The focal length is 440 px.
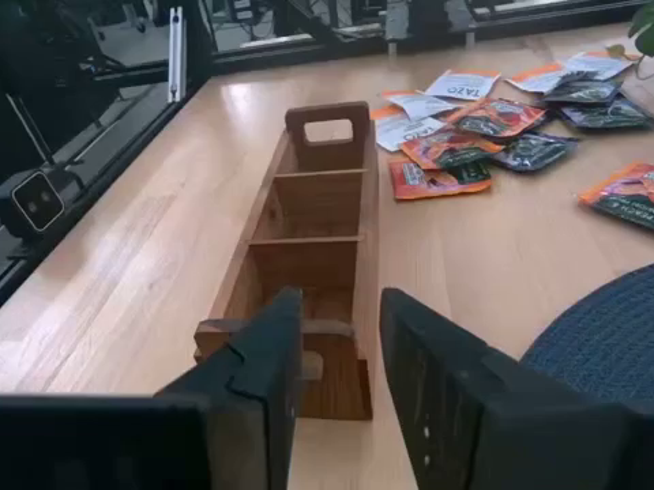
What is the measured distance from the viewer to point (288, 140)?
1.182 ft

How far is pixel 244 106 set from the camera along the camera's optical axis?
1.806 feet

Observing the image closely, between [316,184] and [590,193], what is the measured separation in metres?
0.20

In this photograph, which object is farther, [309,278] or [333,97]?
[333,97]

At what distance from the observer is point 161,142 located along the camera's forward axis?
0.50 m

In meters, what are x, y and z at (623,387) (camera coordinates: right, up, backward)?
(0.134, -0.065, -0.210)

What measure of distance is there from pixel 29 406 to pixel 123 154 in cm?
50.2

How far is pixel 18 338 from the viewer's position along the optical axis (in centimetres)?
27.5

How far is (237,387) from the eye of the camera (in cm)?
6.1

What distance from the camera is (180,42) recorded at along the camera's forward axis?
0.63 metres

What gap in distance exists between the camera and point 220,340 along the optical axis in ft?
0.65

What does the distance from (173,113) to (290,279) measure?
1.337ft

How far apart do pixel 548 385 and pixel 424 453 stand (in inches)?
1.05

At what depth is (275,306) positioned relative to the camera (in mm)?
92

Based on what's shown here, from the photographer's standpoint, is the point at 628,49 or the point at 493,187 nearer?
the point at 493,187

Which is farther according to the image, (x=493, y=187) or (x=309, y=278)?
(x=493, y=187)

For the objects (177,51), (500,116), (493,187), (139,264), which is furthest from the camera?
(177,51)

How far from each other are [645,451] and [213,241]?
320mm

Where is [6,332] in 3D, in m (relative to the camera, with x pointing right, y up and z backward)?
(-0.218, -0.060, -0.280)

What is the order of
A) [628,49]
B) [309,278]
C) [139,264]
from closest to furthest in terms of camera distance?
[309,278] < [139,264] < [628,49]

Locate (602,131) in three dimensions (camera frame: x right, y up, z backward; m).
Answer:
(0.236, 0.098, -0.397)

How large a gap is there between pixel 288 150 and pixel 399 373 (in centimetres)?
29.1

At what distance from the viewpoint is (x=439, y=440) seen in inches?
2.90
